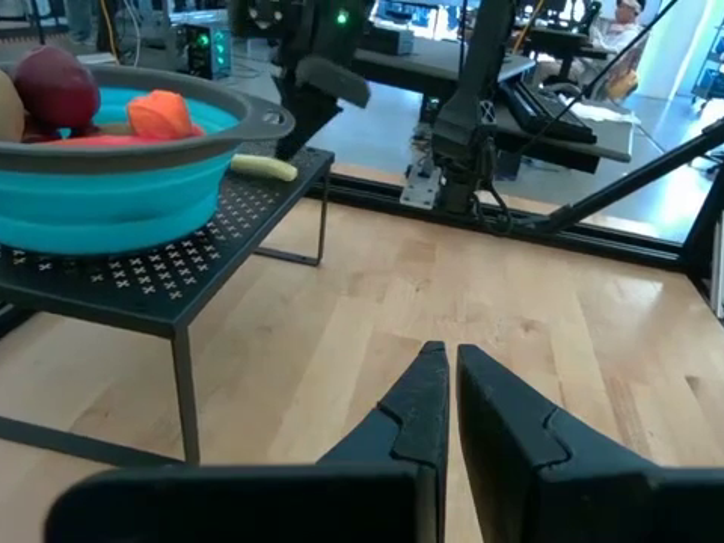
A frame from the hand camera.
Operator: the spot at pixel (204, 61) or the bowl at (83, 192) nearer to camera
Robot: the bowl at (83, 192)
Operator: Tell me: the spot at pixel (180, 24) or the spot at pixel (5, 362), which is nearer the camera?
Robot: the spot at pixel (5, 362)
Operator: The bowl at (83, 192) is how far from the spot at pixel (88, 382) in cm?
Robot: 20.9 cm
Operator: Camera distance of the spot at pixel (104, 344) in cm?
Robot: 43.7 cm
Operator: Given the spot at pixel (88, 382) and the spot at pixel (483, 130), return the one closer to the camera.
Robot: the spot at pixel (88, 382)
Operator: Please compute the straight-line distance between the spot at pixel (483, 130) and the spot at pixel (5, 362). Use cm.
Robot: 57.9 cm
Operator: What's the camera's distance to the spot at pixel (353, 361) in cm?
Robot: 45.1 cm
